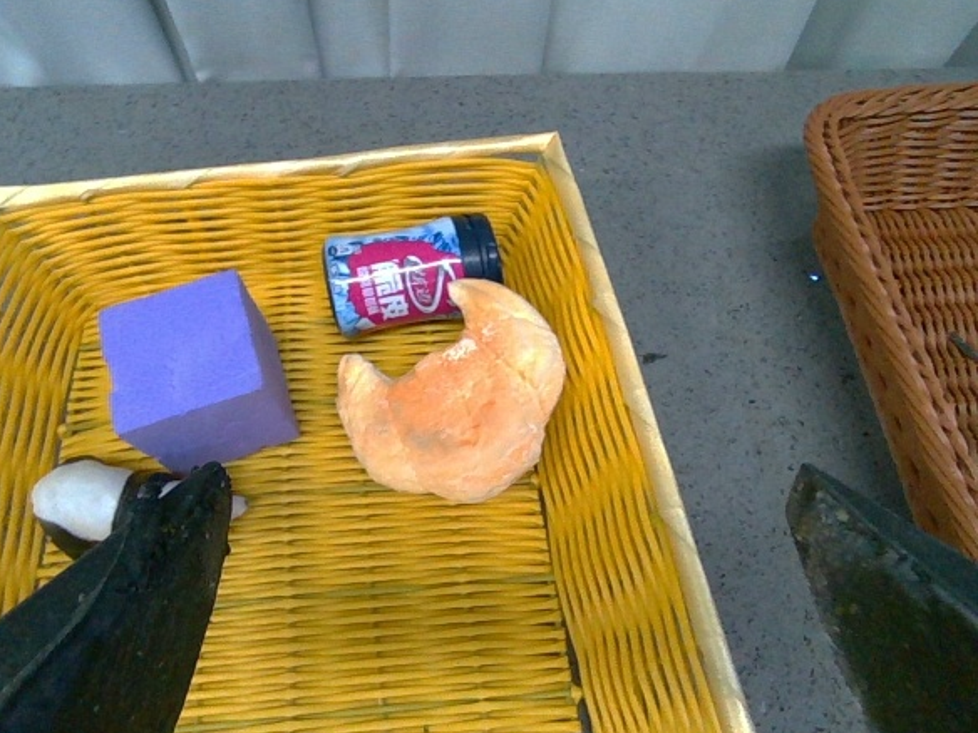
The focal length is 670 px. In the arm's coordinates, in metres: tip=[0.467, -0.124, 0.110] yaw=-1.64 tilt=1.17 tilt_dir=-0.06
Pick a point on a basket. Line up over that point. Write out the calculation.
Basket: pixel (536, 620)
Where the gripper would land: (463, 716)
Offset right in the image ≈ 0.030 m
Offset up in the image ≈ 0.035 m
Image right, in the arm's axes = (cos(yaw), sin(yaw)) = (cos(-1.64), sin(-1.64)) = (-0.069, -0.998)
Image up, in the arm's axes = (-sin(yaw), cos(yaw)) = (0.998, -0.069)
Move = offset right · image right + offset up · image up = 0.030 · (-0.069, -0.998) + 0.035 · (0.998, -0.069) = (0.033, -0.032) m
New position = tip + move = (0.467, -0.124) + (0.033, -0.032) = (0.500, -0.156) m
Distance to move = √(0.033² + (-0.032)²) = 0.046 m
Lined up before moving (within 0.02 m)? 0.046 ≥ 0.02, so no
